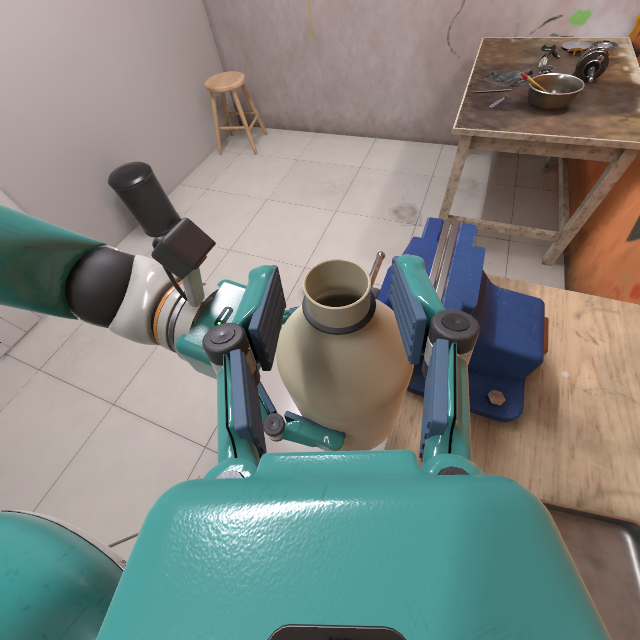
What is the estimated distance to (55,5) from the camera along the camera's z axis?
1386 mm

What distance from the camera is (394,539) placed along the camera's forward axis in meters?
0.045

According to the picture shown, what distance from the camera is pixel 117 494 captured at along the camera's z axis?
1141 millimetres

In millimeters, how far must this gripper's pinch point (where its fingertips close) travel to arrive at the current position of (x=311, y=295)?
24

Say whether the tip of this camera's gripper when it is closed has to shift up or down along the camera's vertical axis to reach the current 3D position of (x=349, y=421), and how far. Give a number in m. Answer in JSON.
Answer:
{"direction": "down", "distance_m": 0.071}

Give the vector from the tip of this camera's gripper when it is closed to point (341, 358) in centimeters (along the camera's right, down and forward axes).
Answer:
(0.4, 3.0, 1.9)

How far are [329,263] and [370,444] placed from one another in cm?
16.6

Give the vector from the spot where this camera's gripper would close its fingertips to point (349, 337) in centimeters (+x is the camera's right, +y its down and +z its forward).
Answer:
(0.7, 1.9, 1.5)

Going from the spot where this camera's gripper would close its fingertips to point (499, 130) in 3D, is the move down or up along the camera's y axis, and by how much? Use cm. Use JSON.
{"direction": "up", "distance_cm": 69.5}

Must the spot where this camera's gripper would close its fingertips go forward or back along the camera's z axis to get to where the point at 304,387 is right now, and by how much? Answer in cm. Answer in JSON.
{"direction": "forward", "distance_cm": 3.5}

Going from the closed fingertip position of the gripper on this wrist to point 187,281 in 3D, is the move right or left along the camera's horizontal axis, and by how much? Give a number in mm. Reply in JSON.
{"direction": "left", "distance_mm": 93}

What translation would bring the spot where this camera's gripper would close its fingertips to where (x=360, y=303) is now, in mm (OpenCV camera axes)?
(11, 3, -2)

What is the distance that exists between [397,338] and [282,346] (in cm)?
6.8

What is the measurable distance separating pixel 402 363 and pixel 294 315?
0.070 metres

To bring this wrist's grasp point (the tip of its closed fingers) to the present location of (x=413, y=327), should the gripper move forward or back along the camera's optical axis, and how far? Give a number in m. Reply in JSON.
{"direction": "back", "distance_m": 0.030}

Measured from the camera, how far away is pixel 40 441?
50.63 inches

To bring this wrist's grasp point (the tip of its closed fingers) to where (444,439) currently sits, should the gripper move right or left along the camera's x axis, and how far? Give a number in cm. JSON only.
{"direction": "right", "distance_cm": 2.4}

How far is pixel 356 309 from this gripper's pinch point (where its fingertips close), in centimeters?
1.1

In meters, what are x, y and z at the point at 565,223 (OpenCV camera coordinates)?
(1.157, -0.455, 1.421)

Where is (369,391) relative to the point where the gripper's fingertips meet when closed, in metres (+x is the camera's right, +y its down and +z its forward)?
(0.020, 0.049, 0.028)
